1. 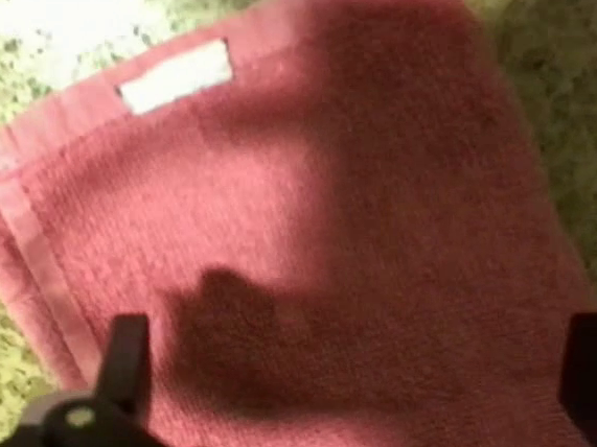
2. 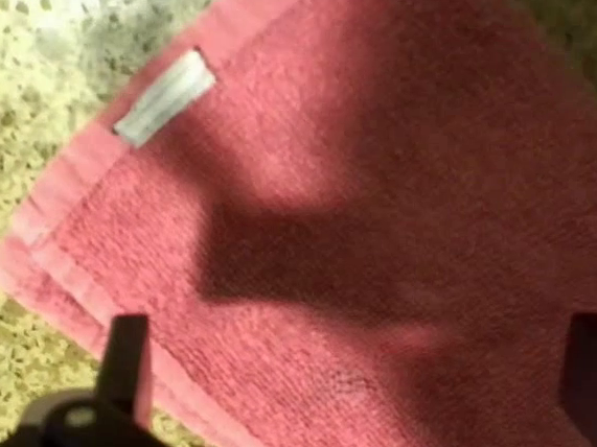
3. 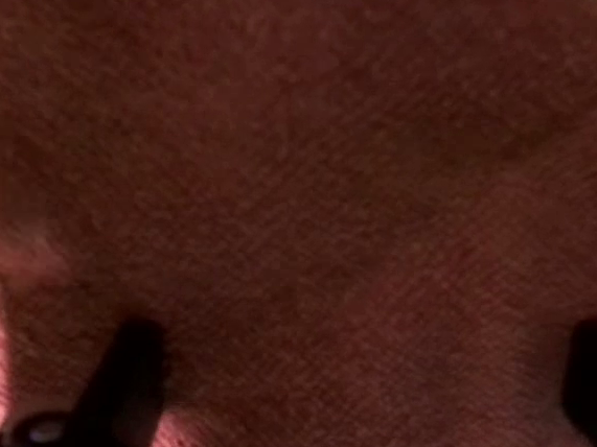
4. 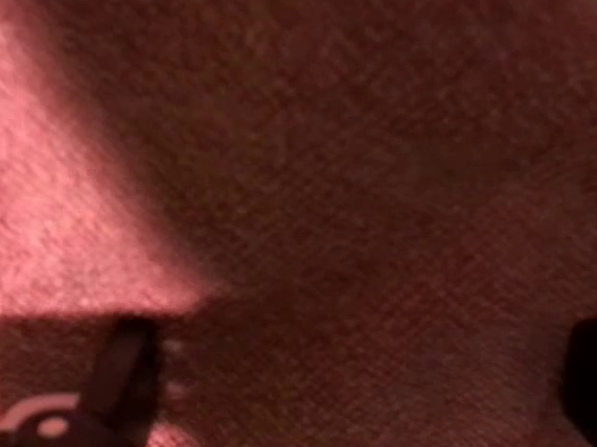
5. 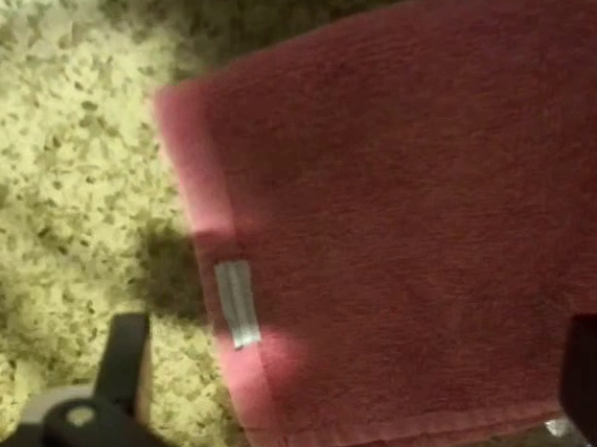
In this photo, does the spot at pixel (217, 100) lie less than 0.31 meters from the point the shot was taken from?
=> yes
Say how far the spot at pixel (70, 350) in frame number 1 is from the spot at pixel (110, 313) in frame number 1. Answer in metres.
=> 0.017
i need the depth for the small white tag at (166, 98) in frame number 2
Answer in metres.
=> 0.195
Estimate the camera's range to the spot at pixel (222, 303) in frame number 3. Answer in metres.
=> 0.147
